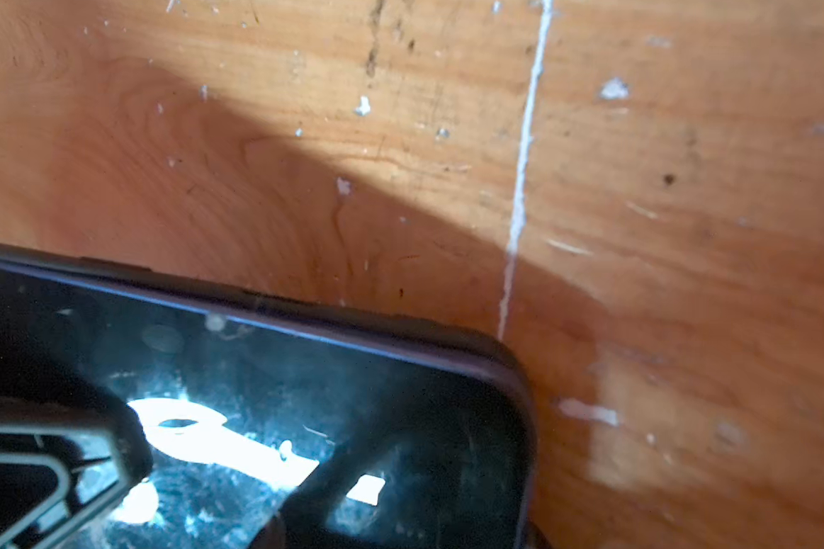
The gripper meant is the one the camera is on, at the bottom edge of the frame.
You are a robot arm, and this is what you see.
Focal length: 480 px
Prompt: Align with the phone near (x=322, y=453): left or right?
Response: left

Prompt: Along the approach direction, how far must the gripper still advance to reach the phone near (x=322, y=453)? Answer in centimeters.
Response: 0.9

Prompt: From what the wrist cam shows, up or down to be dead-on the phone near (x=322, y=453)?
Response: up

